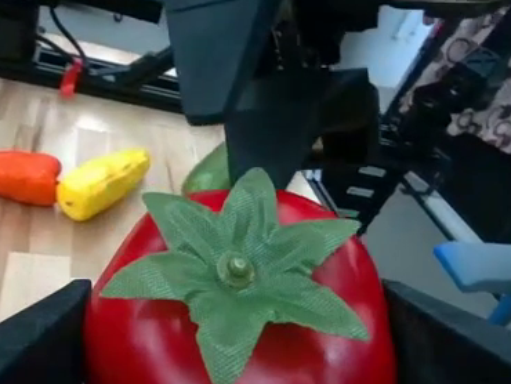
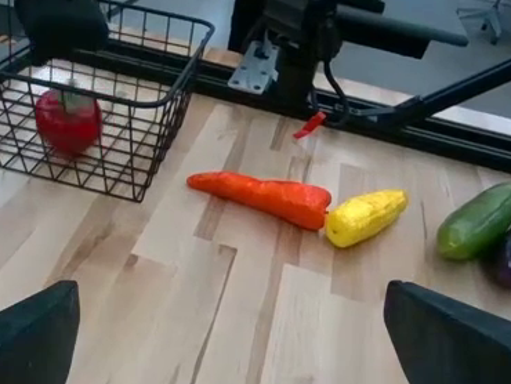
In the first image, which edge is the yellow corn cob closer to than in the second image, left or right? Left
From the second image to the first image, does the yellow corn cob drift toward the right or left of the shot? Left
